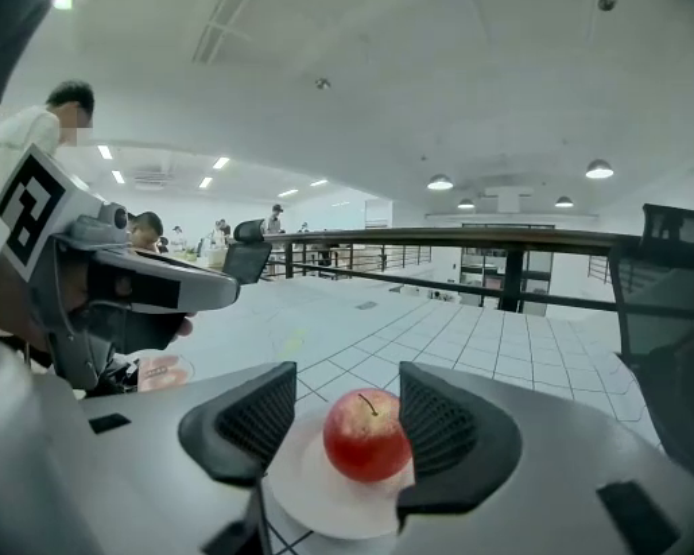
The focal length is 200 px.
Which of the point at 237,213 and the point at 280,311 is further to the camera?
the point at 237,213

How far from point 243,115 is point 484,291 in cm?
339.6

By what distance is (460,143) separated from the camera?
3516 mm

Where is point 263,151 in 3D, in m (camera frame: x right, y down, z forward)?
(-1.277, -1.899, 2.621)

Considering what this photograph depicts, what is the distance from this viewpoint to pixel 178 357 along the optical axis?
301 mm

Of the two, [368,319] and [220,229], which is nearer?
[368,319]

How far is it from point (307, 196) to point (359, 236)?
5483 mm

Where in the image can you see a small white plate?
[320,500]

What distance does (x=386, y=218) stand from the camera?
17.371ft

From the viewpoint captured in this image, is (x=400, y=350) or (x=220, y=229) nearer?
(x=400, y=350)

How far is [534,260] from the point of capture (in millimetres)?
5281

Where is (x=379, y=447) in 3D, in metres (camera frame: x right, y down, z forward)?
(0.023, 0.125, 0.125)

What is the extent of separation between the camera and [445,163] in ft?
14.452

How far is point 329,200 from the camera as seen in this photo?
5.646m

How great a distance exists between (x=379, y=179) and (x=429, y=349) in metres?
4.679

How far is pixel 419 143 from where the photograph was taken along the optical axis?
12.340 feet

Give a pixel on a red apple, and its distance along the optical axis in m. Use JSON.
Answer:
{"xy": [365, 434], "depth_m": 0.130}

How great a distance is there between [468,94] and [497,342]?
395.3 cm

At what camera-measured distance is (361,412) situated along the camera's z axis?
0.476 feet
